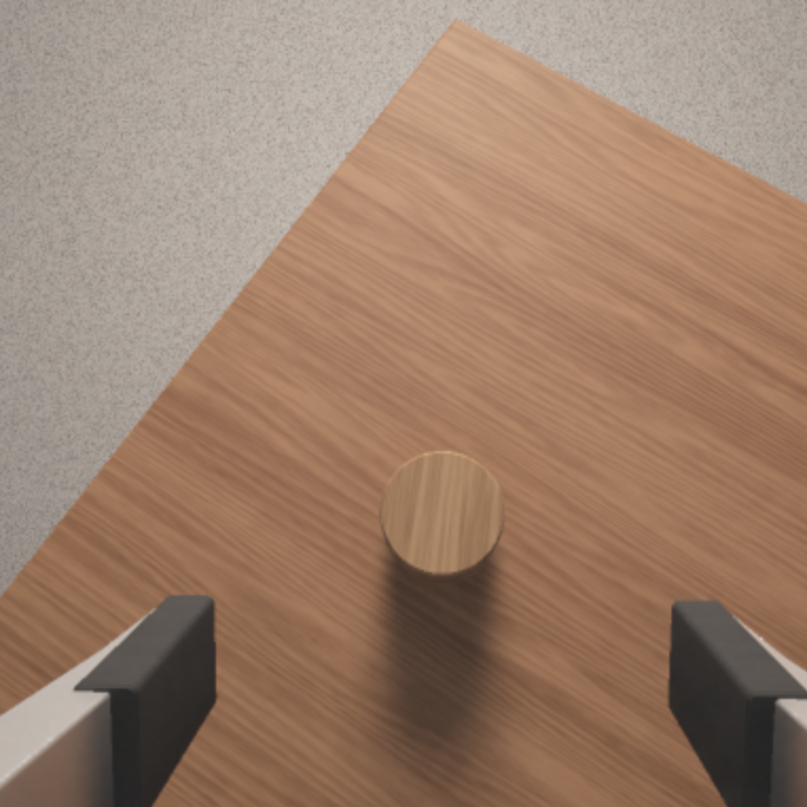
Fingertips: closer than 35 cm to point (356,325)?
yep
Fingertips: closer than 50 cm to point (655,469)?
yep
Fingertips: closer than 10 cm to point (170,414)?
nope
